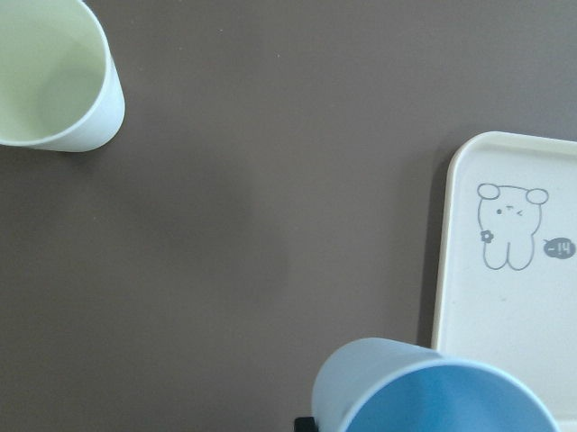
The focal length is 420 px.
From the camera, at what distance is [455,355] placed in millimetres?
307

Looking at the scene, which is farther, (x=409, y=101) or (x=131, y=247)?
(x=409, y=101)

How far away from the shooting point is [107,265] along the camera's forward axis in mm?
269

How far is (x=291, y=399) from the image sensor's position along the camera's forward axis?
289 mm

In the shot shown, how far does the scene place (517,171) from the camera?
31.6cm

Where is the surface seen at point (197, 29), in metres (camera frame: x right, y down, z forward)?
(-0.060, -0.126, 0.278)

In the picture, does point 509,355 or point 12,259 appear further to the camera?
point 509,355

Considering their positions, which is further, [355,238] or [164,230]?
[355,238]

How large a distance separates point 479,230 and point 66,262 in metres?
0.286

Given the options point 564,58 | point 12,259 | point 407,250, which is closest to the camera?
point 12,259

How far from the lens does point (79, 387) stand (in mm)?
266

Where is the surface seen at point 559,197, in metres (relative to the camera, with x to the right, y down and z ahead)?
(0.208, -0.016, 0.322)

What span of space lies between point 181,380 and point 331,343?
10.4 centimetres

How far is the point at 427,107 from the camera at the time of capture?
306 mm

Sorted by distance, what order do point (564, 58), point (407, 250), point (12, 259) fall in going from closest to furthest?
point (12, 259) → point (407, 250) → point (564, 58)

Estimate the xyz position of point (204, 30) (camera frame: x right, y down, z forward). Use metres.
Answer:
(-0.056, -0.125, 0.279)

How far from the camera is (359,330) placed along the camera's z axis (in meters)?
0.297

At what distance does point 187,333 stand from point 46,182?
5.18 inches

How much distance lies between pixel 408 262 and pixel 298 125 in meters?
0.126

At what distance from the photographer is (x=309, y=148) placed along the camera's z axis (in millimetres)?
291

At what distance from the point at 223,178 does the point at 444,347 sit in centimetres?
20.0

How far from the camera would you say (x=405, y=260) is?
303 millimetres

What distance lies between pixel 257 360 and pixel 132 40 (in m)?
0.227
